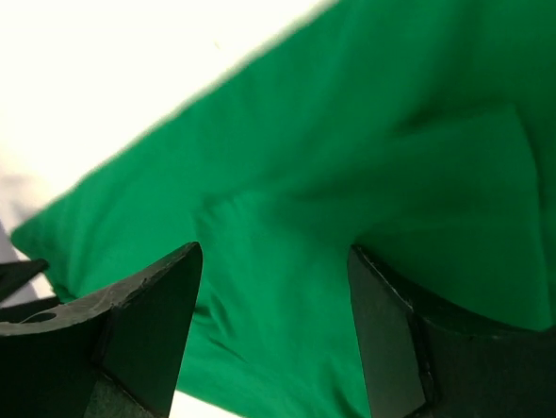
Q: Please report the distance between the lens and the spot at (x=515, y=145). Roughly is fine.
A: 10 centimeters
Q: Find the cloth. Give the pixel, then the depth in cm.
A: (x=288, y=218), 17 centimeters
